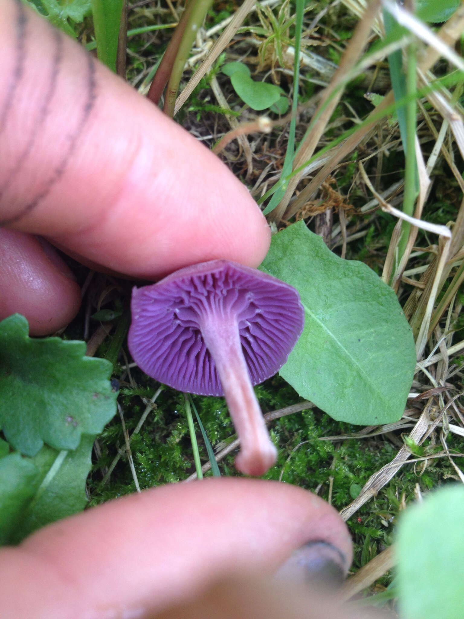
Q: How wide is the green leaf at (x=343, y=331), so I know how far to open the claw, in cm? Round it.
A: 2
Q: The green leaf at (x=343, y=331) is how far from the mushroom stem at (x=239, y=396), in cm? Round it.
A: 2
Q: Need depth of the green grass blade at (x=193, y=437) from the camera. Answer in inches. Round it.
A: 4
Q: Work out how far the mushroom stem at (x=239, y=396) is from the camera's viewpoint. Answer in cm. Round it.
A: 9
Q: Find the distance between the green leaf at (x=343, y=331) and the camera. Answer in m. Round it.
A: 0.10
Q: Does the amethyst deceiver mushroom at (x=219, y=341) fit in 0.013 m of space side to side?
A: no
